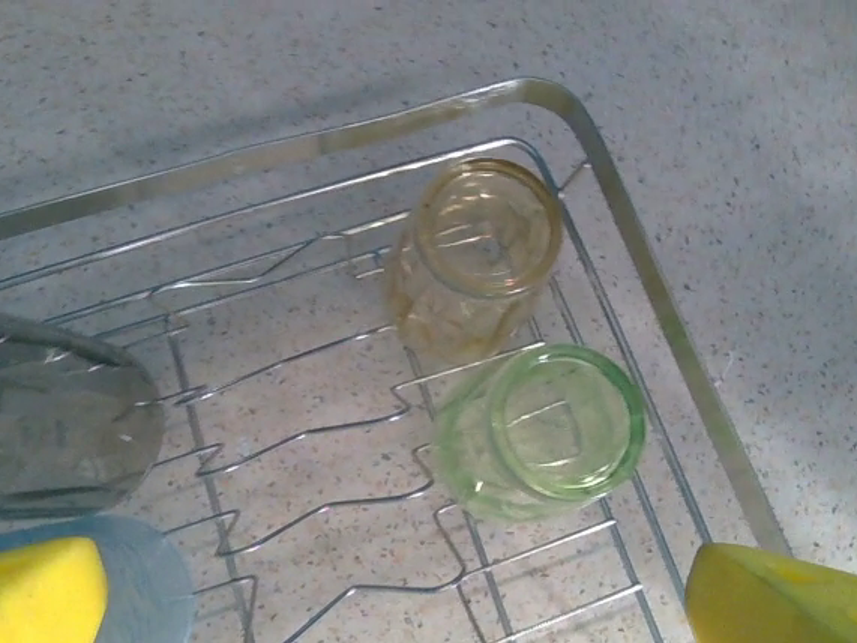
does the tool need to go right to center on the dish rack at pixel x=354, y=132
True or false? false
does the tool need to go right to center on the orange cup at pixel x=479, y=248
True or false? true
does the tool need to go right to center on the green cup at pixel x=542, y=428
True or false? true
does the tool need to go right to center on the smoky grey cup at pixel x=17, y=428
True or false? false
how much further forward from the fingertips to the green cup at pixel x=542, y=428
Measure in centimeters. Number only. 10
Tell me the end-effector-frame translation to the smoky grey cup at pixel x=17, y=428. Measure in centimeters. left: 12, down: 3, forward: 8
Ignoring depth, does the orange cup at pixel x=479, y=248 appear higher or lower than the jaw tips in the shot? higher
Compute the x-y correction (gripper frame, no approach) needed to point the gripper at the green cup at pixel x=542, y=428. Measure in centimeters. right: 5, down: 4
